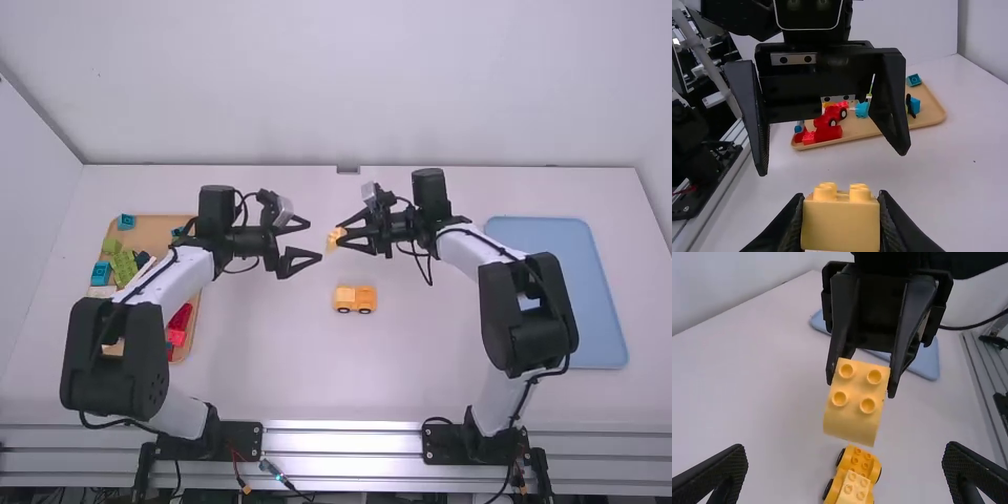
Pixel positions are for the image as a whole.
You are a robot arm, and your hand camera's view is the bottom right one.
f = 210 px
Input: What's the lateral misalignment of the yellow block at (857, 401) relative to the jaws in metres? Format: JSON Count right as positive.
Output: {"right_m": 0.007}
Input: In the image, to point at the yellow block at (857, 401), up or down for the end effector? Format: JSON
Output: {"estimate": "up"}
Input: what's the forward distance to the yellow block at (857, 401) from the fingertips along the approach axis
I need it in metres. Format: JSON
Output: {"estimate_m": 0.026}
